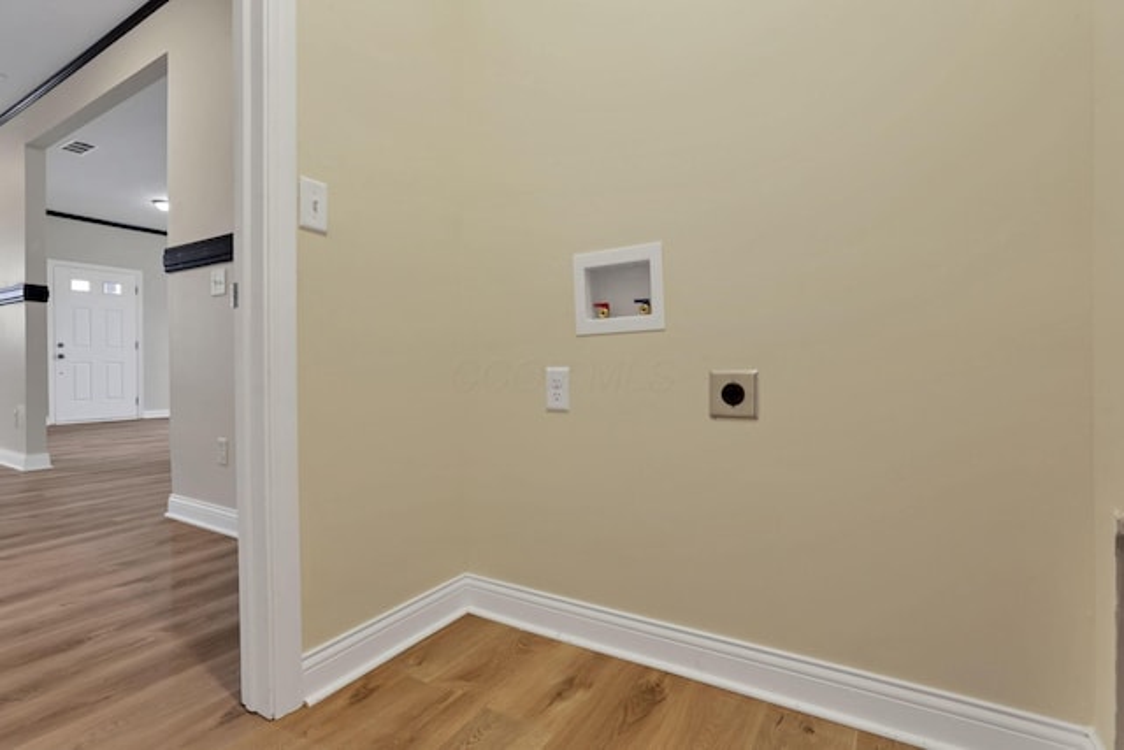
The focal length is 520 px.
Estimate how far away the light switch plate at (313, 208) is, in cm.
119.7
